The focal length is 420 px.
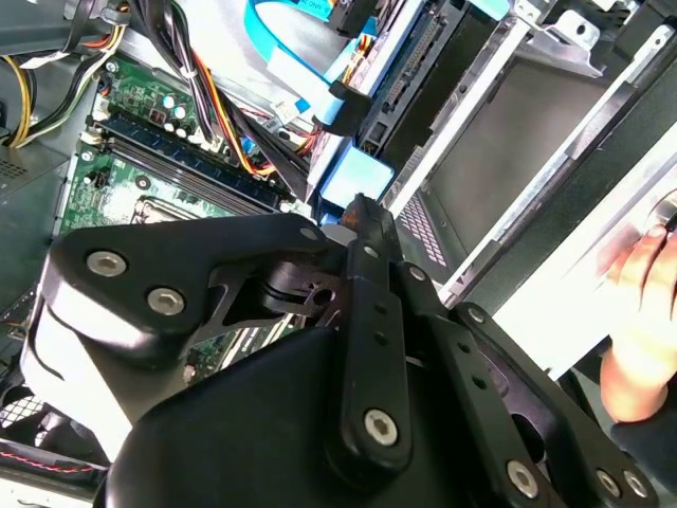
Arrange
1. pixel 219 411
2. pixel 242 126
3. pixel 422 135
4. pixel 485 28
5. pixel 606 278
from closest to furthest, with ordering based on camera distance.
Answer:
pixel 219 411
pixel 485 28
pixel 422 135
pixel 242 126
pixel 606 278

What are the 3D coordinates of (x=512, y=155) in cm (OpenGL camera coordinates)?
(9.9, 5.5, -23.6)

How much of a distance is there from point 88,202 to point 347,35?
0.294 m

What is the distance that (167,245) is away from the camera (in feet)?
0.271

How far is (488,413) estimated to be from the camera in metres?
0.077

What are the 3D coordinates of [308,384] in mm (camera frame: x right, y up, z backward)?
(-5, -23, -74)

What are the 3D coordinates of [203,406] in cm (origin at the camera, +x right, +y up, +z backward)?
(-1.9, -2.3, -6.1)

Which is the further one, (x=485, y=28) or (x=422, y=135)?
(x=422, y=135)

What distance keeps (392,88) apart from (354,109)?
0.054 m

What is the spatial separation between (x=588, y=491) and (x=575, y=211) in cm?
12.2

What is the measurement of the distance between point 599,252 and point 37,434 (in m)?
0.481

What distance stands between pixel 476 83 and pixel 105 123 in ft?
0.803

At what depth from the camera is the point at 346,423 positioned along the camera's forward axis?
62mm

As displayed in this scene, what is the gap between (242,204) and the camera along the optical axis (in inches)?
12.96

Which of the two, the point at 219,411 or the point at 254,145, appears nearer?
the point at 219,411

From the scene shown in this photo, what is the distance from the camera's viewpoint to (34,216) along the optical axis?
31.5 centimetres

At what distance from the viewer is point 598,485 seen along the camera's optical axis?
3.05 inches

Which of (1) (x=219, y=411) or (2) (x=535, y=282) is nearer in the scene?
(1) (x=219, y=411)

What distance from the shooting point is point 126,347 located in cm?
6.6

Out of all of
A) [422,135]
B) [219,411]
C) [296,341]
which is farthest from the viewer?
[422,135]

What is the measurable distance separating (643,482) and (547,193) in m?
0.113

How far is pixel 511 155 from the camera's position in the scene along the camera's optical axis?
23.7cm

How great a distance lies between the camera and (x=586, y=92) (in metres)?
0.189
